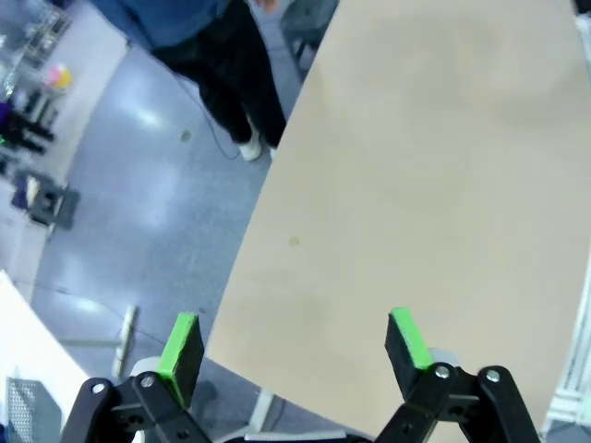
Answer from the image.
- camera to the point at column 242, row 175 distance pls
- 1796 mm
- Between the point at column 376, row 247 and the point at column 242, row 175, what's the distance?
- 1373 mm
- The point at column 323, row 256 to the point at column 81, row 181, how far?
- 2747 mm
- Of the point at column 105, row 354 and the point at column 323, row 256, is the latter farther from the camera?
- no
